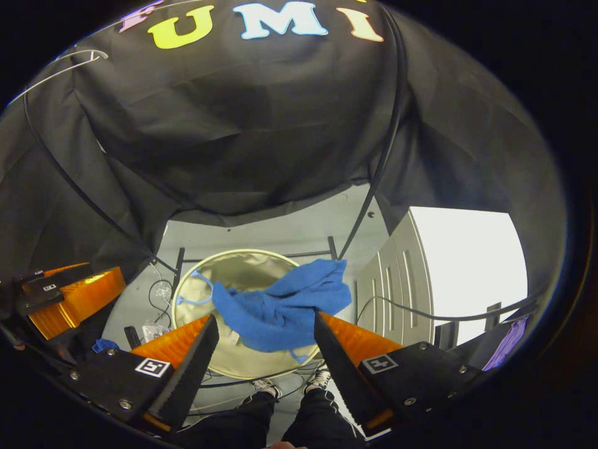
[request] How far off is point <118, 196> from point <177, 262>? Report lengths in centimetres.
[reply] 52.4
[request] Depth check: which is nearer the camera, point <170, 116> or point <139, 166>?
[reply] point <170, 116>
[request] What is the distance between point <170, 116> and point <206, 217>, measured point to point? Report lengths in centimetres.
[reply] 67.9
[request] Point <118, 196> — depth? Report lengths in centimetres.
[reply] 70.2
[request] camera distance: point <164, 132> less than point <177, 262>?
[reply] yes
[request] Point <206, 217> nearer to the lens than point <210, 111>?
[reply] no
